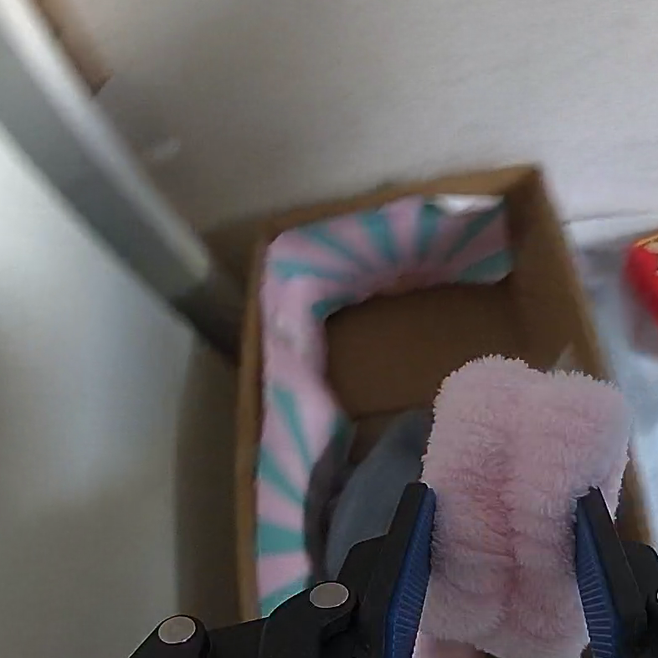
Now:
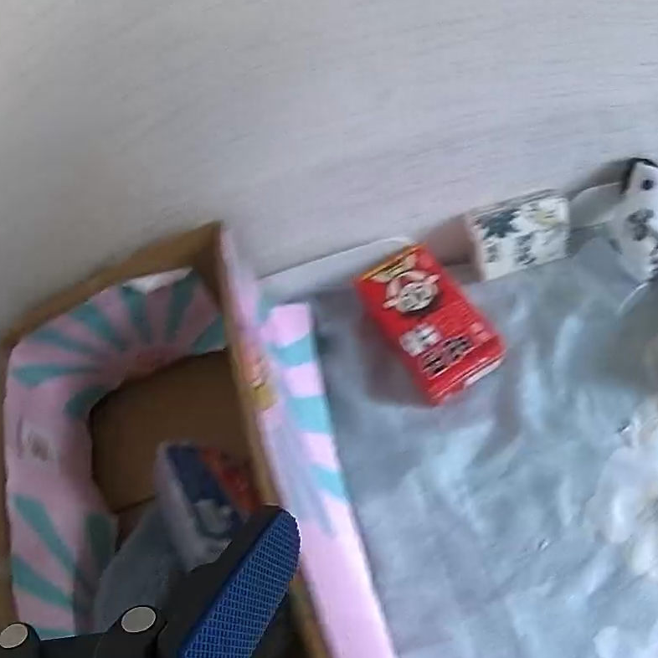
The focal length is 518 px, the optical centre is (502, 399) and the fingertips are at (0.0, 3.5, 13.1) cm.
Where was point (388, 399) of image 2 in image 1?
[648, 353]
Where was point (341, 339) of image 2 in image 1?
[606, 293]
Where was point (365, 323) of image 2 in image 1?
[627, 283]
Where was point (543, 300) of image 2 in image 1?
out of view
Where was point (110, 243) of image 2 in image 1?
[404, 159]
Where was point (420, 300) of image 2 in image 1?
out of view
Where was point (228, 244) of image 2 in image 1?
[549, 187]
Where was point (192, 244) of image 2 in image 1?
[508, 178]
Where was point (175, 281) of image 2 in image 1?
[484, 209]
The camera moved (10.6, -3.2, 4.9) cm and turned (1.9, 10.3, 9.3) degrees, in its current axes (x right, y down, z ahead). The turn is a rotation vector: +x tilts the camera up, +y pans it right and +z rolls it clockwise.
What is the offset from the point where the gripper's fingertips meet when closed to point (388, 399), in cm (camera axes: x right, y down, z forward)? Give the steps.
In image 1: (648, 353)
Lens distortion: small
Corrected for the turn = (648, 353) rotated by (-1.9, -10.3, -9.3) degrees = (544, 357)
Parallax in x = 544 − 388 = 156 px
Pixels from centre = 544 − 502 = 42 px
Depth = (focal length × move right − pixels from centre × move ahead) / parallax = (518 × 10.6 − 42 × 4.9) / 156 = (5490.8 − 205.8) / 156 = 5285 / 156 = 33.9 cm
Right of the camera ≈ -7.6 cm
Down from the camera ≈ 0.0 cm
From the fingertips = (right, down, depth) − fingertips = (-7.6, 0.0, 33.9) − (0.0, 3.5, 13.1) = (-7.6, -3.5, 20.8) cm
Between the fingers? no
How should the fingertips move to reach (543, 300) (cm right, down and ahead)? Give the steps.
In image 1: out of view, so can't triangulate
Estimated depth ≈ 36.5 cm
Right of the camera = (x − centre x) × depth / focal length = (543 − 502) × 36.5 / 518 = 2.9 cm
Down from the camera = (y − centre y) × depth / focal length = (300 − 399) × 36.5 / 518 = -7.0 cm
From the fingertips = (right, down, depth) − fingertips = (2.9, -7.0, 36.5) − (0.0, 3.5, 13.1) = (2.9, -10.5, 23.4) cm
Between the fingers? no
